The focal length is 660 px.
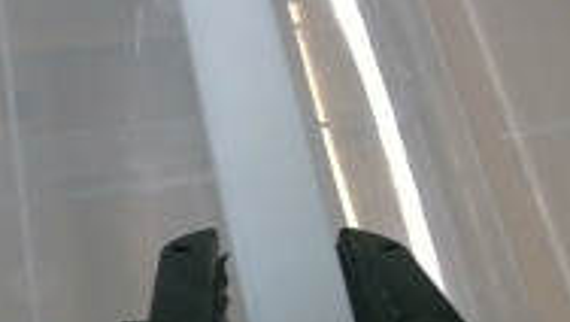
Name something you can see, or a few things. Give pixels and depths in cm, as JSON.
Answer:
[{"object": "white bar", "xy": [250, 132], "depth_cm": 10.5}]

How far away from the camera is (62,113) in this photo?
30.4cm

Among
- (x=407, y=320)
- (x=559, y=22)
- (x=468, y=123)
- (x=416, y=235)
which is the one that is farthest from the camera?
(x=559, y=22)

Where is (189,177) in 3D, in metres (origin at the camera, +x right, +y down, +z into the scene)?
(-0.045, 0.008, 0.305)

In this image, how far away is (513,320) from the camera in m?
0.33

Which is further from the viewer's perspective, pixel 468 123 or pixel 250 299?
pixel 468 123

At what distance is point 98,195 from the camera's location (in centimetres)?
29.3

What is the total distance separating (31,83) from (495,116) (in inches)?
9.59

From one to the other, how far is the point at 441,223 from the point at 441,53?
10.2 cm

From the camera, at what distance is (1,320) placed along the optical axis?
10.28 inches

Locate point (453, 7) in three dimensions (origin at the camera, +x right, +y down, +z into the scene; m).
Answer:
(0.095, -0.087, 0.402)

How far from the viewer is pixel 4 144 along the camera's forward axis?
29.2cm

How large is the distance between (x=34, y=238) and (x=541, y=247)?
25.0cm

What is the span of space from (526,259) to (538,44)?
0.441ft

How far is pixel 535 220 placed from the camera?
1.161 ft

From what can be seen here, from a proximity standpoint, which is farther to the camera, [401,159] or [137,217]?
[401,159]

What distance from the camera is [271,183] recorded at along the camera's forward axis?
0.10 meters

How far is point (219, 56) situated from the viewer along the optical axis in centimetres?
11.3
